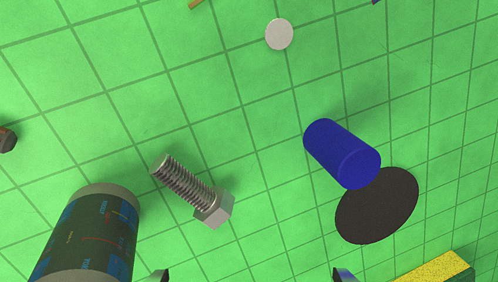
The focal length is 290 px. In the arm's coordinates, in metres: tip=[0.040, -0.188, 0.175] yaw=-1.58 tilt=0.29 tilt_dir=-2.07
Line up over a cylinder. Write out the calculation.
Cylinder: at (342, 154)
Spot straight below the gripper: (217, 167)
Offset right in the picture ~ 0.081 m
Offset up in the picture ~ 0.031 m
Picture right, in the arm's axes = (cos(yaw), sin(yaw)) = (cos(-1.58), sin(-1.58)) = (-0.009, -1.000)
Picture up, in the arm's axes = (-sin(yaw), cos(yaw)) = (1.000, -0.009)
Move = offset right * picture right + offset up * picture up = 0.081 * (-0.009, -1.000) + 0.031 * (1.000, -0.009) = (0.030, -0.081) m
Goal = tip + move = (0.040, -0.188) + (0.030, -0.081) = (0.070, -0.269) m
Distance to move = sqrt(0.030**2 + (-0.081)**2) = 0.086 m
Lined up before moving (within 0.02 m)? 0.086 >= 0.02, so no
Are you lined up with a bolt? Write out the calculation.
Bolt: at (194, 191)
Spot straight below the gripper: (217, 167)
Offset right in the picture ~ -0.021 m
Offset up in the picture ~ -0.004 m
Picture right, in the arm's axes = (cos(yaw), sin(yaw)) = (cos(-1.58), sin(-1.58)) = (-0.009, -1.000)
Picture up, in the arm's axes = (-sin(yaw), cos(yaw)) = (1.000, -0.009)
Move = offset right * picture right + offset up * picture up = -0.021 * (-0.009, -1.000) + (-0.004) * (1.000, -0.009) = (-0.004, 0.021) m
Goal = tip + move = (0.040, -0.188) + (-0.004, 0.021) = (0.036, -0.167) m
Distance to move = sqrt((-0.004)**2 + 0.021**2) = 0.021 m
Lined up (within 0.02 m)? 0.021 >= 0.02, so no
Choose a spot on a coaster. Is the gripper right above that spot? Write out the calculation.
Coaster: at (377, 207)
Spot straight below the gripper: (217, 167)
Offset right in the picture ~ 0.170 m
Offset up in the picture ~ -0.072 m
Picture right, in the arm's axes = (cos(yaw), sin(yaw)) = (cos(-1.58), sin(-1.58)) = (-0.009, -1.000)
Picture up, in the arm's axes = (-sin(yaw), cos(yaw)) = (1.000, -0.009)
Move = offset right * picture right + offset up * picture up = 0.170 * (-0.009, -1.000) + (-0.072) * (1.000, -0.009) = (-0.074, -0.169) m
Goal = tip + move = (0.040, -0.188) + (-0.074, -0.169) = (-0.034, -0.357) m
Distance to move = sqrt((-0.074)**2 + (-0.169)**2) = 0.184 m
Lined up (within 0.02 m)? 0.184 >= 0.02, so no
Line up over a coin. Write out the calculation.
Coin: at (278, 33)
Spot straight below the gripper: (217, 167)
Offset right in the picture ~ 0.050 m
Offset up in the picture ~ 0.105 m
Picture right, in the arm's axes = (cos(yaw), sin(yaw)) = (cos(-1.58), sin(-1.58)) = (-0.009, -1.000)
Picture up, in the arm's axes = (-sin(yaw), cos(yaw)) = (1.000, -0.009)
Move = offset right * picture right + offset up * picture up = 0.050 * (-0.009, -1.000) + 0.105 * (1.000, -0.009) = (0.105, -0.051) m
Goal = tip + move = (0.040, -0.188) + (0.105, -0.051) = (0.145, -0.239) m
Distance to move = sqrt(0.105**2 + (-0.051)**2) = 0.117 m
Lined up before moving (within 0.02 m)? 0.117 >= 0.02, so no
